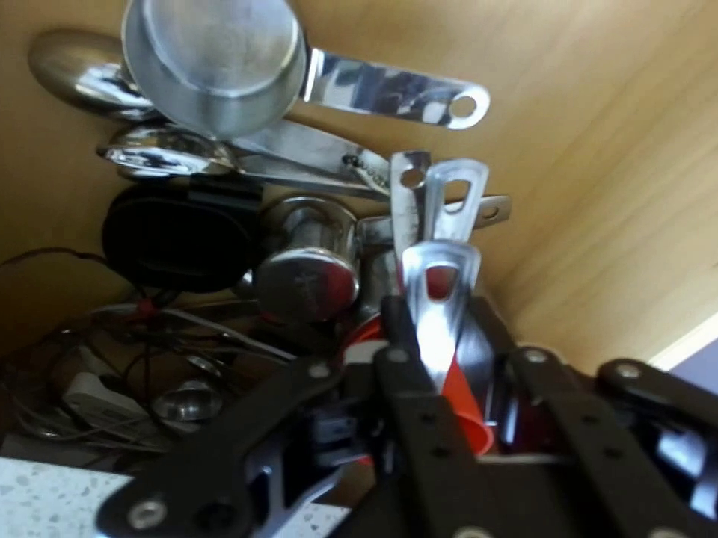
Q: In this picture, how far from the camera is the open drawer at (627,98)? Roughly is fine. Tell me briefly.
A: Looks like 9 in.
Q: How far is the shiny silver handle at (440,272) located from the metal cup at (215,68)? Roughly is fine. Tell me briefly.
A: About 4 in apart.
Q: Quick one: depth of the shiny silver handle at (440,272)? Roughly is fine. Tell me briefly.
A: Around 6 in.
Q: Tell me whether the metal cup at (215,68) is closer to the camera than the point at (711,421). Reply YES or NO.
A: NO
